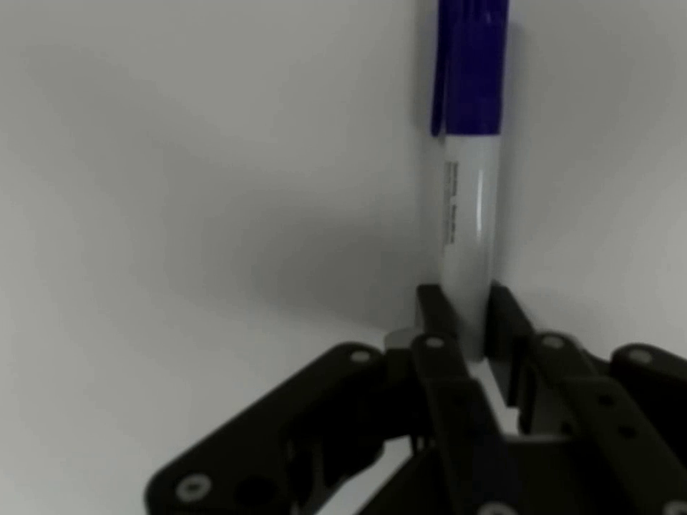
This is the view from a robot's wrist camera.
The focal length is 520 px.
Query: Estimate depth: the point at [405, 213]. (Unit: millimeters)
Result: 166
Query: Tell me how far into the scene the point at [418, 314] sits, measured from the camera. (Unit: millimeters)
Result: 164
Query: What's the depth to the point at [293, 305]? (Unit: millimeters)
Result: 177
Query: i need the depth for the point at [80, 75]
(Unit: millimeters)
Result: 162
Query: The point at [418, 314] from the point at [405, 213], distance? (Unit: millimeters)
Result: 32
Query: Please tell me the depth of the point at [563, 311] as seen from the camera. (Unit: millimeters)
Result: 170
